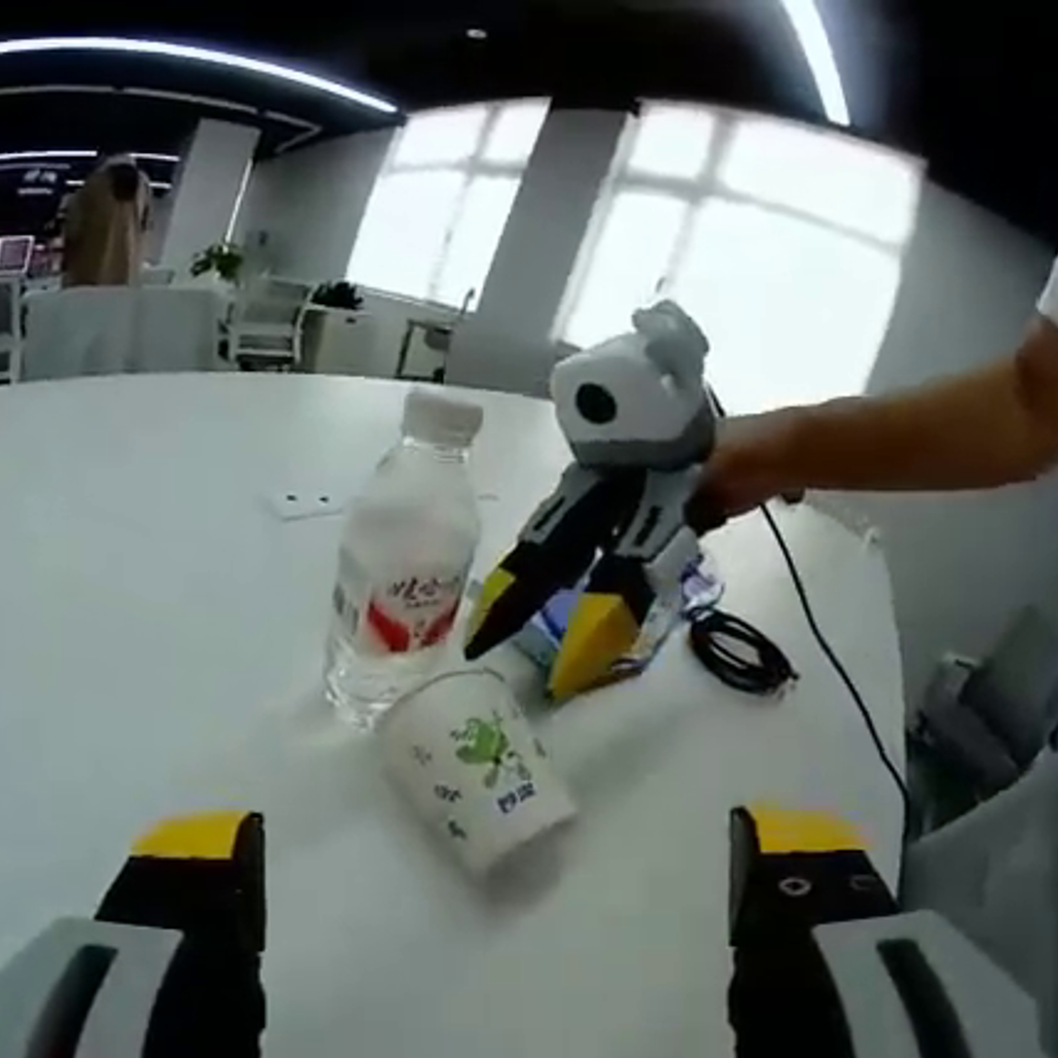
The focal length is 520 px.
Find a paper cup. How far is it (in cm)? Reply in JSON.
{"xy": [479, 769], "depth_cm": 20.1}
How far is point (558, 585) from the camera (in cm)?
28.7
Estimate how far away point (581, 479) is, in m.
0.291
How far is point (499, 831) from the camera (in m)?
0.187
